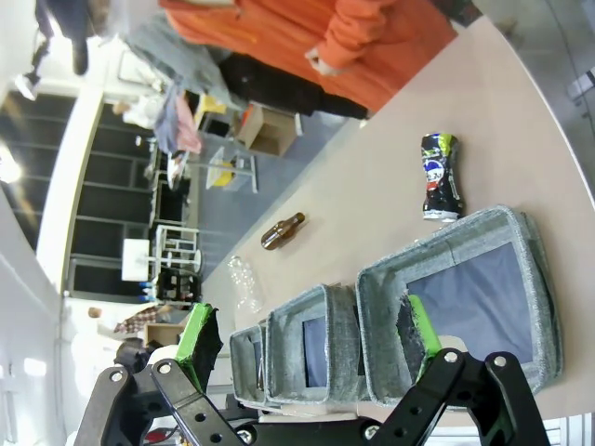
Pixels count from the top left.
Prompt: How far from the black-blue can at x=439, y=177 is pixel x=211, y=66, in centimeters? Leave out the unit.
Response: 106.5

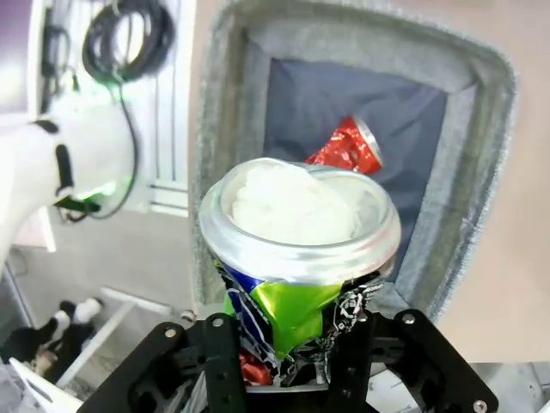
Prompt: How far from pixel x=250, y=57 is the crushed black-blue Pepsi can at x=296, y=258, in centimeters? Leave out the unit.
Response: 22.4

